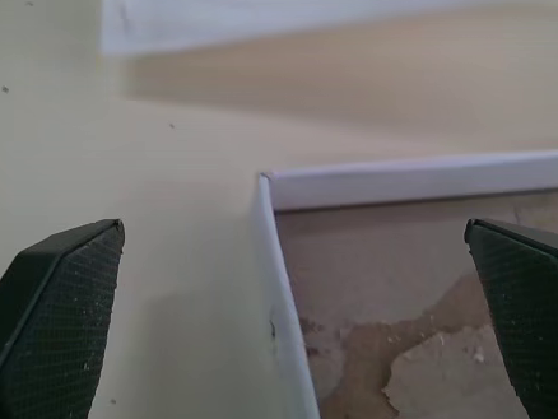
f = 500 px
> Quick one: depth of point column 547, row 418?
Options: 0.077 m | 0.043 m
0.077 m
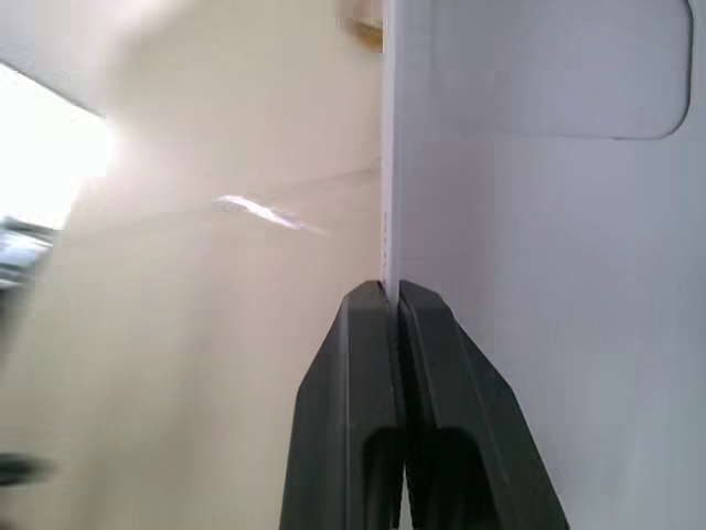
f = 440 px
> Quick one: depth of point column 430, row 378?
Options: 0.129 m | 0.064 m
0.064 m
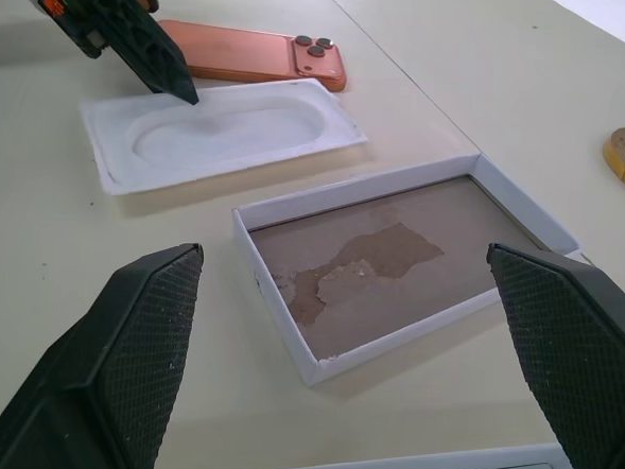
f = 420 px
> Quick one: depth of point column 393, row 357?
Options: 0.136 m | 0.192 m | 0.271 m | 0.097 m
0.192 m
